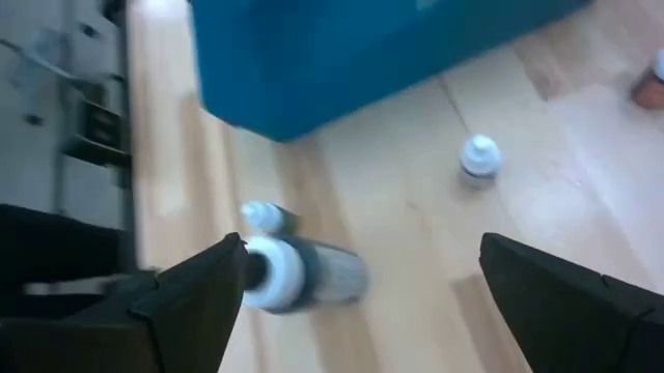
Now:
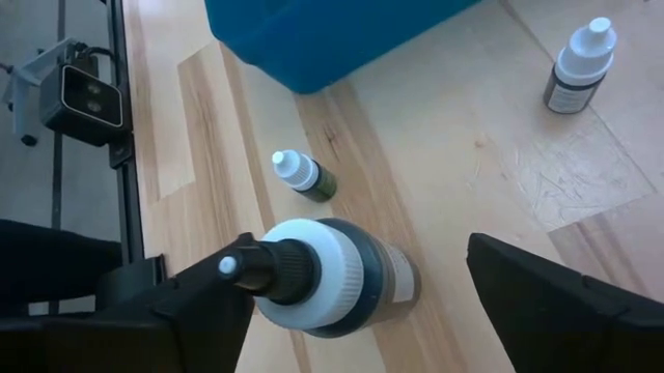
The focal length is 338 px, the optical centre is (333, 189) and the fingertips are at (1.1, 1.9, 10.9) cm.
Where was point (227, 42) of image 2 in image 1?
[213, 115]
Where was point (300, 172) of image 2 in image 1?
[267, 220]
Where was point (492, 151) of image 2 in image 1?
[420, 211]
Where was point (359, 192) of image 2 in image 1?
[318, 230]
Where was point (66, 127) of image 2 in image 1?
[81, 153]
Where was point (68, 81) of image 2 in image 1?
[84, 115]
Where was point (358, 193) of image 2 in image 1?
[317, 231]
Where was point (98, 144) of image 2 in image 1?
[101, 163]
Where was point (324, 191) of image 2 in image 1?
[287, 231]
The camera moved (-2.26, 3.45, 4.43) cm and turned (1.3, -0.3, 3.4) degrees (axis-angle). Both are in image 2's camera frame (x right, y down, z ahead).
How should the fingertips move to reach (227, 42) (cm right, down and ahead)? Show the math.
Same point in image 1: (213, 115)
Lens distortion: small
Without the rotation = (213, 115) rotated by (-1.3, 0.3, -3.4) degrees = (212, 130)
Disparity in y = 130 - 42 = 88 px
Pixels from centre = 130 - 189 = -59 px
Depth = (focal length * move down - pixels from centre * move ahead) / disparity = (338 * 3.45 - (-59) * 4.43) / 88 = (1166.1 - (-261.37)) / 88 = 1427.47 / 88 = 16.2 cm
Right of the camera = (x - centre x) * depth / focal length = (227 - 333) * 16.2 / 338 = -5.1 cm
Down from the camera = (y - centre y) * depth / focal length = (42 - 189) * 16.2 / 338 = -7.0 cm
From the fingertips = (right, down, depth) - fingertips = (-5.1, -7.0, 16.2) - (1.1, 1.9, 10.9) = (-6.2, -8.9, 5.3) cm
Between the fingers? no
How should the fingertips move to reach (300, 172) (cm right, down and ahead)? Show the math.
Same point in image 1: (267, 220)
Lens distortion: small
Without the rotation = (267, 220) rotated by (-1.3, 0.3, -3.4) degrees = (271, 232)
Disparity in y = 232 - 172 = 60 px
Pixels from centre = 232 - 189 = 43 px
Depth = (focal length * move down - pixels from centre * move ahead) / disparity = (338 * 3.45 - 43 * 4.43) / 60 = (1166.1 - 190.49) / 60 = 975.61 / 60 = 16.3 cm
Right of the camera = (x - centre x) * depth / focal length = (300 - 333) * 16.3 / 338 = -1.6 cm
Down from the camera = (y - centre y) * depth / focal length = (172 - 189) * 16.3 / 338 = -0.8 cm
From the fingertips = (right, down, depth) - fingertips = (-1.6, -0.8, 16.3) - (1.1, 1.9, 10.9) = (-2.7, -2.7, 5.4) cm
Between the fingers? no
